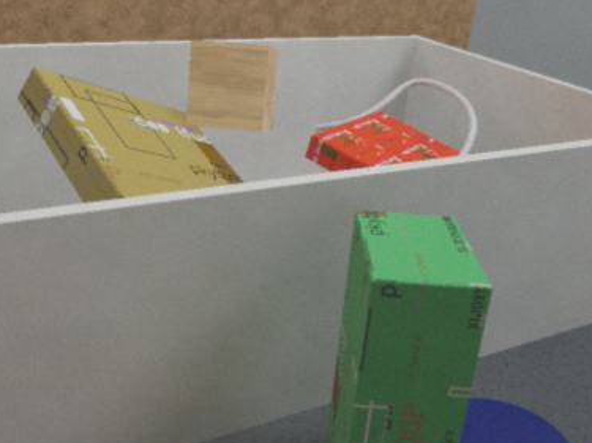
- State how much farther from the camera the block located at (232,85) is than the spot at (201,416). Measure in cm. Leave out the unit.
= 17.8
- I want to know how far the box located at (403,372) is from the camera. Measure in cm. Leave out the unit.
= 37.9
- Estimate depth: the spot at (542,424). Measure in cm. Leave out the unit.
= 52.2
